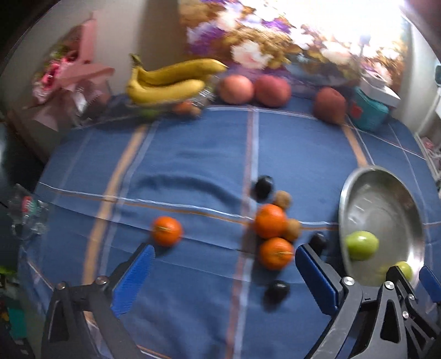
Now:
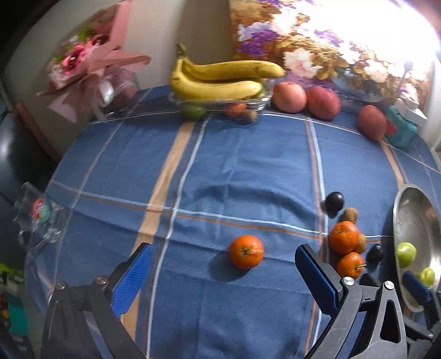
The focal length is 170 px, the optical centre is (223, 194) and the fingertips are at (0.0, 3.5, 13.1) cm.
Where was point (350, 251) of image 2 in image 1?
[272, 236]
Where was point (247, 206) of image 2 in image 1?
[176, 193]
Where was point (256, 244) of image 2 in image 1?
[172, 224]
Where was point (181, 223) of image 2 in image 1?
[125, 209]
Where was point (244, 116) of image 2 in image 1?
[189, 113]
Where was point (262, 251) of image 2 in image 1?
[177, 231]
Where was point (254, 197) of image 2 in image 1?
[183, 185]
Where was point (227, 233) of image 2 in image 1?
[156, 216]
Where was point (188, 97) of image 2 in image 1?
[140, 102]
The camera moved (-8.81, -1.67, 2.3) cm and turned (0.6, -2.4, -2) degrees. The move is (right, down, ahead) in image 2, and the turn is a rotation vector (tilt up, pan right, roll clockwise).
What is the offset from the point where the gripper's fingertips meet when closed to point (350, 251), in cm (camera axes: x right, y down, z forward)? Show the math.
In image 1: (272, 236)
Lens distortion: too large to triangulate
Depth: about 15.2 cm
Right of the camera: about 15.1 cm
Down from the camera: about 6.9 cm
Offset = (right, down, depth) - fingertips = (15.1, 6.9, 15.2) - (0.0, 3.5, 13.1) = (15.1, 3.4, 2.1) cm
If I closed now, would that point be between the fingertips? no
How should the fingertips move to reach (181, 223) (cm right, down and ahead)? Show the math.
In image 1: (125, 209)
Lens distortion: too large to triangulate
Depth: about 20.9 cm
Right of the camera: about -5.3 cm
Down from the camera: about 3.7 cm
Offset = (right, down, depth) - fingertips = (-5.3, 3.7, 20.9) - (0.0, 3.5, 13.1) = (-5.3, 0.2, 7.8) cm
If I closed now, would that point be between the fingertips? no
